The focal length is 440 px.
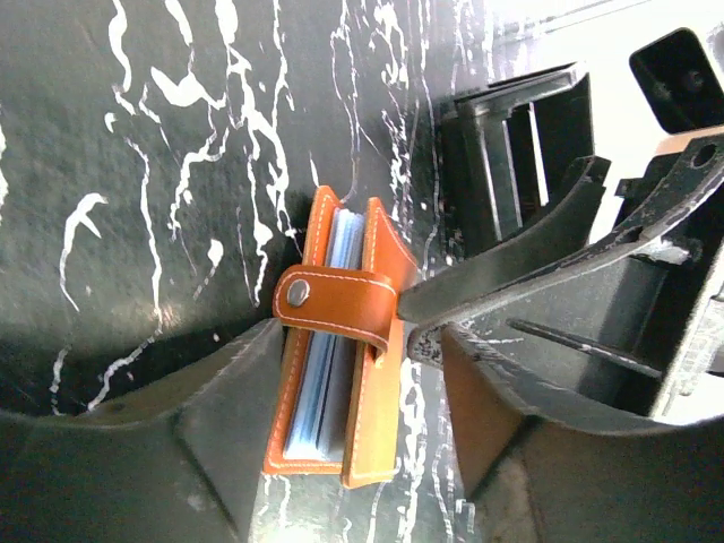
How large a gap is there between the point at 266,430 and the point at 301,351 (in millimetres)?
32

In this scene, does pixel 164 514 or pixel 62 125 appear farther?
pixel 62 125

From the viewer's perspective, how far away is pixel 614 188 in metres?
0.209

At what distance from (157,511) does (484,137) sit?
24.4 centimetres

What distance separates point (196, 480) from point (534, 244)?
18.0cm

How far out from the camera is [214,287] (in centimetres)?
13.5

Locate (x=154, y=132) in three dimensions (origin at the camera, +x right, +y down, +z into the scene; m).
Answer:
(-0.057, -0.039, 0.119)

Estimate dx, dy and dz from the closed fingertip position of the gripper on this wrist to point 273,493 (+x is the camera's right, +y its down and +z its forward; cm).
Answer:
(-3.0, 5.7, 0.3)

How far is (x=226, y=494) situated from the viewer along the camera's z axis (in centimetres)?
9.0

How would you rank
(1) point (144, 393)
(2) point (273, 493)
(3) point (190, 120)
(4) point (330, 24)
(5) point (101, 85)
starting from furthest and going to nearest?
(4) point (330, 24) → (2) point (273, 493) → (3) point (190, 120) → (5) point (101, 85) → (1) point (144, 393)

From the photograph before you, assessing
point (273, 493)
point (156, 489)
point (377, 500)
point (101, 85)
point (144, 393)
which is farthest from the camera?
point (377, 500)

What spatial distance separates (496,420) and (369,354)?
7.5cm

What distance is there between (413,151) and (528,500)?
8.40 inches

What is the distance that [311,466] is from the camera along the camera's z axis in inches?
6.02

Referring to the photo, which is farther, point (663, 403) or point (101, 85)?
point (663, 403)

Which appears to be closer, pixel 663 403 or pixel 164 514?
pixel 164 514

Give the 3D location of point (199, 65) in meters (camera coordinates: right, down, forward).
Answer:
(-0.049, -0.064, 0.132)

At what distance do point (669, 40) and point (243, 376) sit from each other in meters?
0.207

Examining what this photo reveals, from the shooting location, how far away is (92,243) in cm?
10.5

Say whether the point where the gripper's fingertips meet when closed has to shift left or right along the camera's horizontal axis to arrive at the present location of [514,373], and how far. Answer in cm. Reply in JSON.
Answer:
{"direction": "right", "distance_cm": 3.5}

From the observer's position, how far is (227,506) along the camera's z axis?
0.091 m

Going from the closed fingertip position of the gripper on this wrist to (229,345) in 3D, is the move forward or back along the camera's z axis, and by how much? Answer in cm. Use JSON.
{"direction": "back", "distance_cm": 3.4}

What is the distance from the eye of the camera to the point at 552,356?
15.0cm

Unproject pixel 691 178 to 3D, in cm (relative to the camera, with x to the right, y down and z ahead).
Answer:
(10.2, -3.0, 13.6)

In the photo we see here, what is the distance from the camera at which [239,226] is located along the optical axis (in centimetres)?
14.4

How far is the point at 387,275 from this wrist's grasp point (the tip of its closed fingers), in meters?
0.036

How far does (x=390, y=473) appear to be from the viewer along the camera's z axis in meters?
0.178
